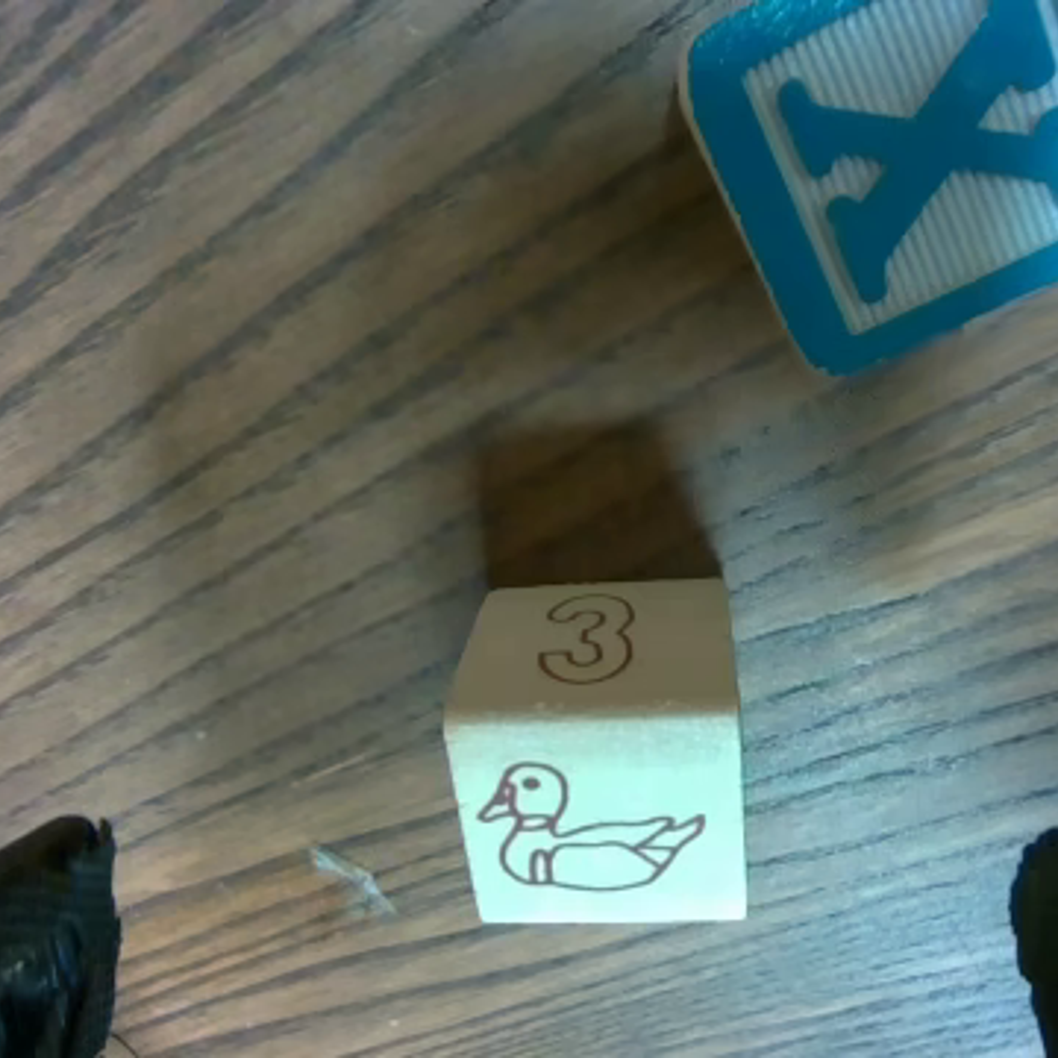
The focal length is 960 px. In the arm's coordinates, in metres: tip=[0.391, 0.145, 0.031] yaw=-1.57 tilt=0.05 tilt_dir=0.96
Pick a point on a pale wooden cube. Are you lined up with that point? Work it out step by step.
Pale wooden cube: at (589, 721)
Spot straight below the gripper: (592, 831)
Gap right in the image ≈ 0.000 m
Gap up in the image ≈ 0.014 m
Image right, in the arm's axes = (cos(yaw), sin(yaw)) = (cos(-1.57), sin(-1.57)) = (0.001, -1.000)
Image up, in the arm's axes = (-sin(yaw), cos(yaw)) = (1.000, 0.001)
Move = gap right · image right + gap up · image up = 0.000 · (0.001, -1.000) + 0.014 · (1.000, 0.001) = (0.014, 0.000) m
Target = tip + move = (0.391, 0.145) + (0.014, 0.000) = (0.405, 0.145) m
Length of the move = √(0.014² + 0.000²) = 0.014 m
Lined up (within 0.02 m)? 0.014 < 0.02, so yes
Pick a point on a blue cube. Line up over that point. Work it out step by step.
Blue cube: at (930, 136)
Spot straight below the gripper: (592, 831)
Gap right in the image ≈ 0.026 m
Gap up in the image ≈ 0.069 m
Image right, in the arm's axes = (cos(yaw), sin(yaw)) = (cos(-1.57), sin(-1.57)) = (0.001, -1.000)
Image up, in the arm's axes = (-sin(yaw), cos(yaw)) = (1.000, 0.001)
Move = gap right · image right + gap up · image up = 0.026 · (0.001, -1.000) + 0.069 · (1.000, 0.001) = (0.069, -0.026) m
Target = tip + move = (0.391, 0.145) + (0.069, -0.026) = (0.460, 0.119) m
Length of the move = √(0.069² + (-0.026)²) = 0.074 m
Lined up already (within 0.02 m)? 0.074 ≥ 0.02, so no
